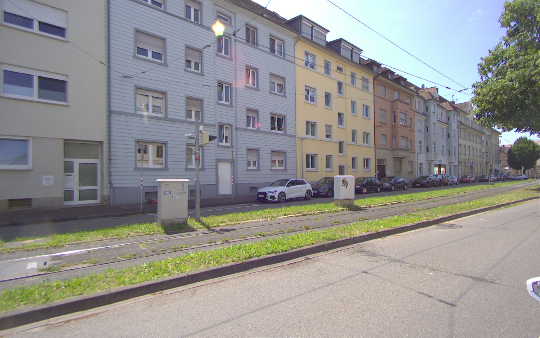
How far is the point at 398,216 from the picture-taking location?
9.21 m

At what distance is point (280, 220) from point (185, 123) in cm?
1101

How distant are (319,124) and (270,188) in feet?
41.6

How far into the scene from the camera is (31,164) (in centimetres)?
1252

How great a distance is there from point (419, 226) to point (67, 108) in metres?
15.9

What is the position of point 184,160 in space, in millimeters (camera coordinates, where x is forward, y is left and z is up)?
(17395, 5530, 603)

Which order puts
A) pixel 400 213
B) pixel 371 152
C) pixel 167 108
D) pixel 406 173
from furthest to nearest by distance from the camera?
1. pixel 406 173
2. pixel 371 152
3. pixel 167 108
4. pixel 400 213

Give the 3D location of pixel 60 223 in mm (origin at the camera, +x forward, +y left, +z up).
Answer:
(10244, 7848, -1848)

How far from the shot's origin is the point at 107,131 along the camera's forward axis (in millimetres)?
14435

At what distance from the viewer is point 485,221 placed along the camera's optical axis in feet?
29.2

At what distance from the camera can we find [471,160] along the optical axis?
225 ft

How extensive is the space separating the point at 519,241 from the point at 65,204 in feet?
57.6

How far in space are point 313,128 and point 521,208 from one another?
17164 millimetres

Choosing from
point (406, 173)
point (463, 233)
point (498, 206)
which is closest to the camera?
point (463, 233)

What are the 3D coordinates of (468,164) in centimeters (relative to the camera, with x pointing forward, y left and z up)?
(6750, -4787, 165)

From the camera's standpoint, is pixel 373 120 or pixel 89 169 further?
pixel 373 120

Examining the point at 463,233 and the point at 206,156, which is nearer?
the point at 463,233

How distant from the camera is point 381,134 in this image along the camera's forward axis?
36340 mm

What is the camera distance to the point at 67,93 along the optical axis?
1345 centimetres

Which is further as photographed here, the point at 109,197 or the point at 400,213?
the point at 109,197

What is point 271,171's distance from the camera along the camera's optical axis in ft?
73.7

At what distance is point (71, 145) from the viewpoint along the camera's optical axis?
1410 cm

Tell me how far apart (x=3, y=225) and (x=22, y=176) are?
315 centimetres
